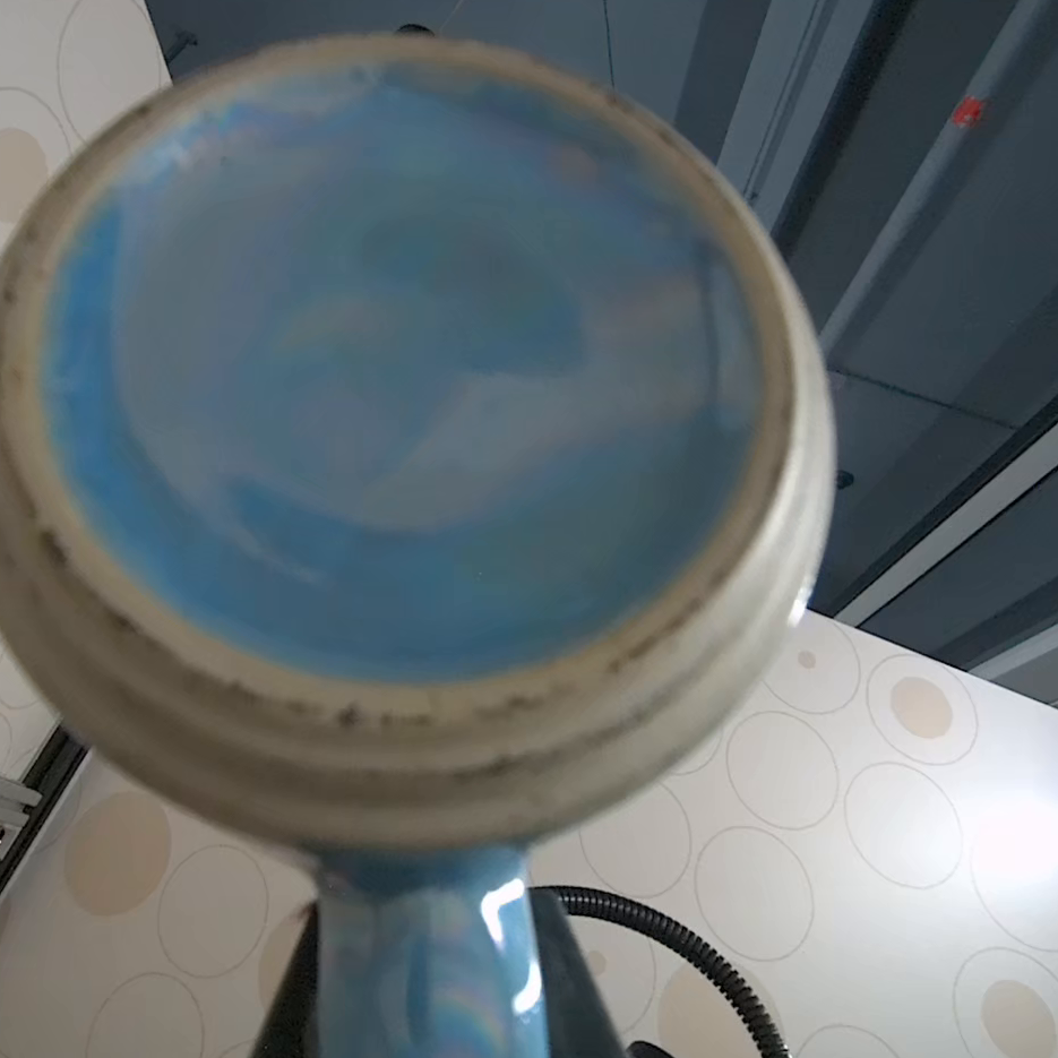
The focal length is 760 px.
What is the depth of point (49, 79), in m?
0.516
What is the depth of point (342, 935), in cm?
6.2
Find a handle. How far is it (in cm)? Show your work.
Location: (431, 1016)
Opposite edges: (317, 1021), (545, 1012)
Span in pixels = sqrt((545 - 317)**2 + (1021 - 1012)**2) = 228 px
Physical span ~ 1.9 cm
Depth = focal length * physical span / span in pixels = 760 * 1.9 / 228 = 6.3 cm
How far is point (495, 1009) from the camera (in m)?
0.060
